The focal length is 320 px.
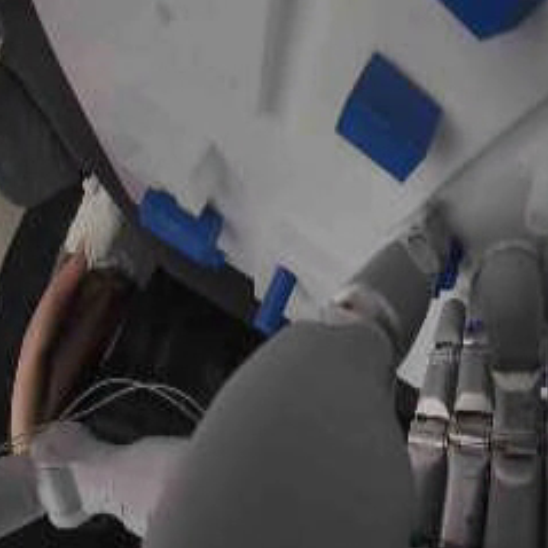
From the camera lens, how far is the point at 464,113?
66 mm

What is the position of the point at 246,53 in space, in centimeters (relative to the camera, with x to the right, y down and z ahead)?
(-1.2, -5.9, 10.1)

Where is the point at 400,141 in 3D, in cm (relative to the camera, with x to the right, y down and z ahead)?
(2.6, -2.5, 6.4)

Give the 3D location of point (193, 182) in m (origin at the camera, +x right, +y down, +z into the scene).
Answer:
(-0.045, -0.041, 0.177)

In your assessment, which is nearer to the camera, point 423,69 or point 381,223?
point 423,69

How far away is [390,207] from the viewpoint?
0.368 feet

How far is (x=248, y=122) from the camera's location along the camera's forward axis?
133mm

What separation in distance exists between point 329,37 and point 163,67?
0.09 metres

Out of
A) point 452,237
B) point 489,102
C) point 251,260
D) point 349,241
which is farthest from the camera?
point 251,260

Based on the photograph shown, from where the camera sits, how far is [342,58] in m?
0.08

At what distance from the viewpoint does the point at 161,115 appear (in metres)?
0.16

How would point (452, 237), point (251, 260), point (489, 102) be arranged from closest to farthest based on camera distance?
point (489, 102) → point (452, 237) → point (251, 260)

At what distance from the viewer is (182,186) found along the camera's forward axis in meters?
0.18

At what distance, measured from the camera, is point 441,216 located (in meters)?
0.10

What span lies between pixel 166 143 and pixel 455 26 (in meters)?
0.15

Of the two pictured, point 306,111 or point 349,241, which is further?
point 349,241

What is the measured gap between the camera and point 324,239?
16.6 centimetres

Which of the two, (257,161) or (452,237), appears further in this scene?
(257,161)

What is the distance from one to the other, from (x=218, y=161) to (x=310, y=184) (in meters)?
0.06

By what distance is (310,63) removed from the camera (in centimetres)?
9.1

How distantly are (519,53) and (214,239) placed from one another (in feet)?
0.70

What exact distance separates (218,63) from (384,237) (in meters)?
0.09

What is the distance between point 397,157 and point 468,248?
0.06 meters
